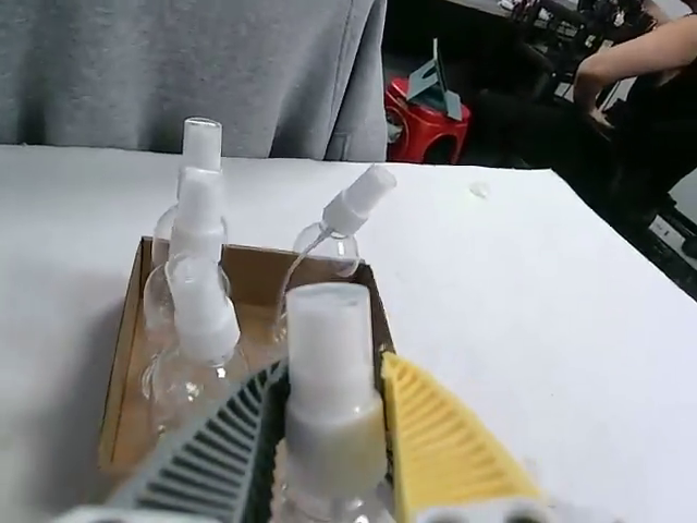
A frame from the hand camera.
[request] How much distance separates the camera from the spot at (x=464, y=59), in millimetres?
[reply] 1995 mm.
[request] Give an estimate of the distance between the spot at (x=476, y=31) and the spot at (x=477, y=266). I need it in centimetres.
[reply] 173.8 cm.
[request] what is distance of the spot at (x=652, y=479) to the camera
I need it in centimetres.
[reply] 36.0 cm.
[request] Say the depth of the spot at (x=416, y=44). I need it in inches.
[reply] 74.8 in.
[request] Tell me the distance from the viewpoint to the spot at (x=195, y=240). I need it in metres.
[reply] 0.220 m.
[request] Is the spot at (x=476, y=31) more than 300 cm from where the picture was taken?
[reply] No.
